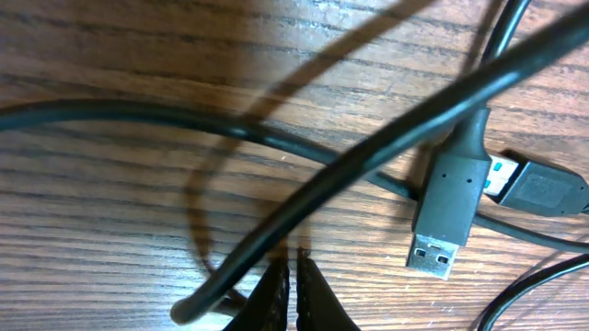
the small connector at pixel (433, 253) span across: 0.5 inches.
